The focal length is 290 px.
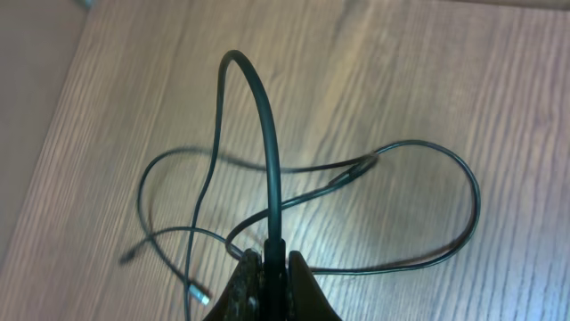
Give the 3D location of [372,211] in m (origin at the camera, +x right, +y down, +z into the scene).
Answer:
(0.096, 0.056, 0.307)

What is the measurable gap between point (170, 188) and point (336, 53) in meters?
0.259

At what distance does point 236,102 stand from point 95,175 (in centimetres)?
21.8

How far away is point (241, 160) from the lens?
0.345 meters

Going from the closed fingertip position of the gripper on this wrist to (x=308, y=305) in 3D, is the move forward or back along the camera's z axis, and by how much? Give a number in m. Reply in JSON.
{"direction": "back", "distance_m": 0.034}

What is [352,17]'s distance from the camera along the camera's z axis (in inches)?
13.44

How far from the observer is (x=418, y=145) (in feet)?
1.004

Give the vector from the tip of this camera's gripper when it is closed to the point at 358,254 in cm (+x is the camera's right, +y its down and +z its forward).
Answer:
(8.0, 6.6, 20.9)

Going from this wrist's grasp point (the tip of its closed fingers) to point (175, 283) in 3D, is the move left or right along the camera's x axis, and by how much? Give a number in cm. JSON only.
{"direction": "left", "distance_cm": 12.8}

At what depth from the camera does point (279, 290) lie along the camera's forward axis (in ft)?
0.253

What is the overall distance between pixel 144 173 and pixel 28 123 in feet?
0.602

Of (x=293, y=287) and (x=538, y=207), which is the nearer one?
(x=293, y=287)

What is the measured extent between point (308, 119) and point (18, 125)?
0.384 meters

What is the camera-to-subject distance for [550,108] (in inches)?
11.19

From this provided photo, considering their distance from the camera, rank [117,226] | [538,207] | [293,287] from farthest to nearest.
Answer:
[117,226] → [538,207] → [293,287]

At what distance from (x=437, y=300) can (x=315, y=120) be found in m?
0.223

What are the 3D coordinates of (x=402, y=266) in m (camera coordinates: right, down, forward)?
(0.122, 0.109, 0.293)

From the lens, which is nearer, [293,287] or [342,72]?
[293,287]

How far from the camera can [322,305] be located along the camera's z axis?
0.201ft

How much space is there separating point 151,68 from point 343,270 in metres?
0.353

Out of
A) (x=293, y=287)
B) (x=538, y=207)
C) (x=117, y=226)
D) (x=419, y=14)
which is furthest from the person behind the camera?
(x=117, y=226)

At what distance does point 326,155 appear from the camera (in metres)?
0.325

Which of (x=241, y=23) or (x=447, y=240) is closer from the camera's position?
(x=447, y=240)

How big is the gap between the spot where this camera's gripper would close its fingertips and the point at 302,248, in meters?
0.231

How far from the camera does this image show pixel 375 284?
0.296 meters

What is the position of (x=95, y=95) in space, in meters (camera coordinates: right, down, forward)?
(-0.264, -0.090, 0.406)

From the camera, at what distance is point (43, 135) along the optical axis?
1.351 ft
